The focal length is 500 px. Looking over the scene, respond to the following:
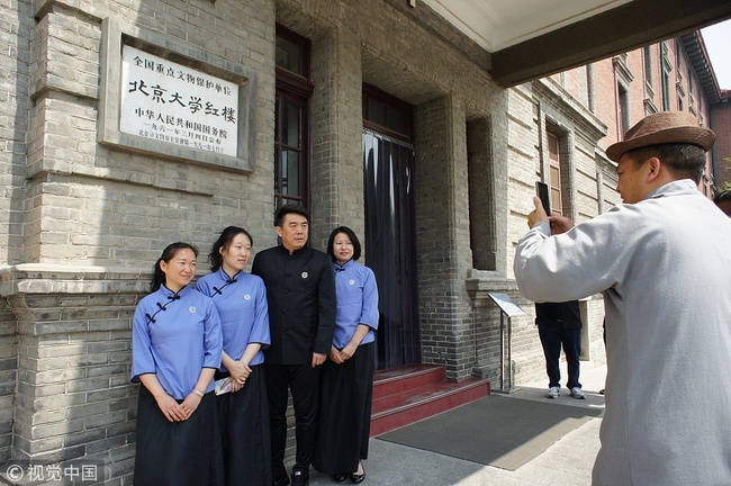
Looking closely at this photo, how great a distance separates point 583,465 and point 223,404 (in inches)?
114

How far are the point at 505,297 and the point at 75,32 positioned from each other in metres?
5.54

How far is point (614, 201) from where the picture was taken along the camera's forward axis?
503 inches

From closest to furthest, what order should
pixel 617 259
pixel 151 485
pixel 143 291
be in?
pixel 617 259
pixel 151 485
pixel 143 291

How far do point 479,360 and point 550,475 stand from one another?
2803 millimetres

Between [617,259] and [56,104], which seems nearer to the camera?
[617,259]

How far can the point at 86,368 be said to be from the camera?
2969 millimetres

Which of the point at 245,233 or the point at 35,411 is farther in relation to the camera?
the point at 245,233

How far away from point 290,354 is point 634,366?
7.81 feet

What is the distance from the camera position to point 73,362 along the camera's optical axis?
9.59 feet

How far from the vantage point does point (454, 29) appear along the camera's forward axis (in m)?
6.78

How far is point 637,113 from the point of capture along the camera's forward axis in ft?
47.9

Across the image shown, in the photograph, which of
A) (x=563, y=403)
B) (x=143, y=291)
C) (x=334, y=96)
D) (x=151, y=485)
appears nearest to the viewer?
(x=151, y=485)

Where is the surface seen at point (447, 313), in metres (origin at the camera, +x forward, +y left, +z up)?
(6.33, -1.03, -0.89)

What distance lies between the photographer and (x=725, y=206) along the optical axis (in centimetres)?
363

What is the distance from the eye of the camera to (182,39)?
3656 millimetres

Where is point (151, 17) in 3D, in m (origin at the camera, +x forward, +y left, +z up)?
(3.50, 1.49, 1.57)

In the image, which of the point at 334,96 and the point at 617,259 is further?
the point at 334,96

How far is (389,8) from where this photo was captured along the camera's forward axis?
571cm

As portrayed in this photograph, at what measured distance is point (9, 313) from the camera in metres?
2.96

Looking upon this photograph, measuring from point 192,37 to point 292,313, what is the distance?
2170 mm

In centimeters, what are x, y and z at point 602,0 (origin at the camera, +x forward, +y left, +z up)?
(641, -302, 309)

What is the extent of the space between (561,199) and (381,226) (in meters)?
5.49
